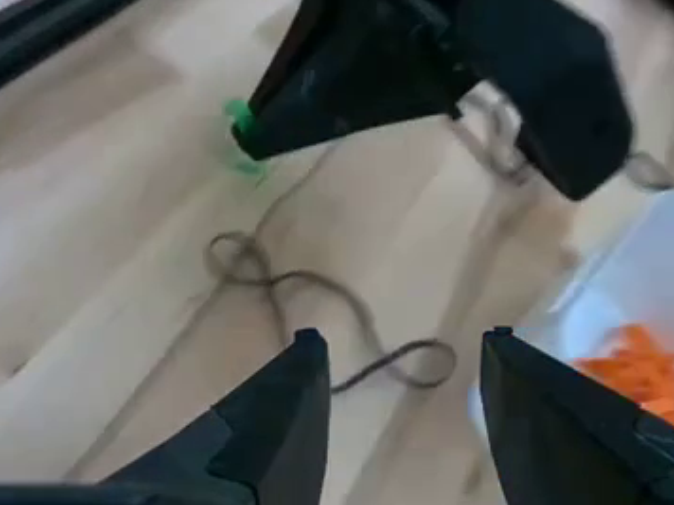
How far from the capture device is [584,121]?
15.5 centimetres

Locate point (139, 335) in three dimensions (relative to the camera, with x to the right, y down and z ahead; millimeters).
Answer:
(-80, 34, 251)

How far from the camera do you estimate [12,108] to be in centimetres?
27.5

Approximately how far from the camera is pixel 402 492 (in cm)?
26.0

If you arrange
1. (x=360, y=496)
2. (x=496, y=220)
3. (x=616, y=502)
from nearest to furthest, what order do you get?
(x=616, y=502) → (x=360, y=496) → (x=496, y=220)

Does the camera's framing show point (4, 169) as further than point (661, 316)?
No

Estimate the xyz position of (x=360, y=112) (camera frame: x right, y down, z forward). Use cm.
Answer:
(0.9, -5.0, 22.0)

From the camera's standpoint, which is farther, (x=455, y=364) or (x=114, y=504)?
(x=455, y=364)

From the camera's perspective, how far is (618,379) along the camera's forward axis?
0.297m

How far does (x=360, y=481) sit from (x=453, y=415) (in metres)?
0.057

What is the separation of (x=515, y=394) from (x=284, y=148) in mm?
160

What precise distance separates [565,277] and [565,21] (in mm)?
231

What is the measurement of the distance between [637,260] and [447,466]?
15.0 centimetres

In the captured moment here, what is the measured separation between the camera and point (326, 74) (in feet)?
0.680

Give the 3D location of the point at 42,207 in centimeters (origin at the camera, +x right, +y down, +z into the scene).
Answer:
(-12.4, -1.9, 26.0)

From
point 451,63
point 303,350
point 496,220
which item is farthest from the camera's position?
point 496,220

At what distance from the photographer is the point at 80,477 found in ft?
0.728

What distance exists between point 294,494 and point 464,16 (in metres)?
0.128

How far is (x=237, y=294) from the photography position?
0.900ft

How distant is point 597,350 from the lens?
32.5 centimetres

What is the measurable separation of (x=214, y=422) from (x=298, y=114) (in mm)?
162

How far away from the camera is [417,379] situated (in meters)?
0.286

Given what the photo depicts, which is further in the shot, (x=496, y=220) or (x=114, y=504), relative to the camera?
(x=496, y=220)
